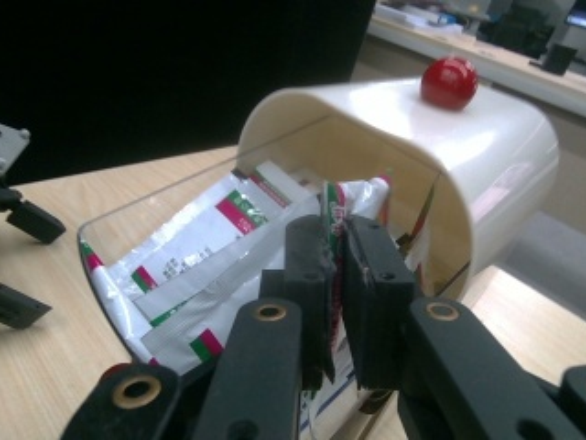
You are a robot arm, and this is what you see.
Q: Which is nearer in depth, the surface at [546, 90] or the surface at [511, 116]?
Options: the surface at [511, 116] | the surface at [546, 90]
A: the surface at [511, 116]
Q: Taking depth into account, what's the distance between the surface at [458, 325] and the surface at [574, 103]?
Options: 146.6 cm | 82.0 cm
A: 146.6 cm
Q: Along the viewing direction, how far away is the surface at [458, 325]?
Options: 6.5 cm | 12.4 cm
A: 6.5 cm
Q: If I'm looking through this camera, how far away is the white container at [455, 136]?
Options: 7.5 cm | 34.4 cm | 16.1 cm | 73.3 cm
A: 16.1 cm
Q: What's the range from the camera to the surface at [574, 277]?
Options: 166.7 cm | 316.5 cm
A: 166.7 cm
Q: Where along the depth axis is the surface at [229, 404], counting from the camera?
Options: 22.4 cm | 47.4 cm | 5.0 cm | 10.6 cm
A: 5.0 cm
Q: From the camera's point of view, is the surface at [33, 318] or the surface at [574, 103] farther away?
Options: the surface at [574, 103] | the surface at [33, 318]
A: the surface at [574, 103]
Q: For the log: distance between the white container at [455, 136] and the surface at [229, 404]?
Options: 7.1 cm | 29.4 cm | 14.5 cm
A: 14.5 cm
